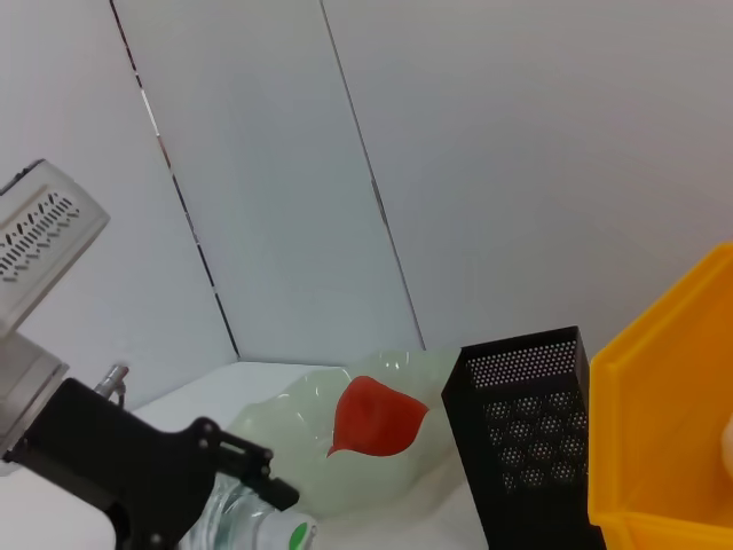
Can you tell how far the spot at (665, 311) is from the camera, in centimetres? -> 36.7 centimetres
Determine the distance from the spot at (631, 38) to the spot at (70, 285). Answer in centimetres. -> 71.4 centimetres
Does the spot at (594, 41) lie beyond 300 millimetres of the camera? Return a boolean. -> true
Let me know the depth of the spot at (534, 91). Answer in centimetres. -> 52.2 centimetres
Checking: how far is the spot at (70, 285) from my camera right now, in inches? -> 34.7 inches
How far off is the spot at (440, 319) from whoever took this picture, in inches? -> 27.0 inches
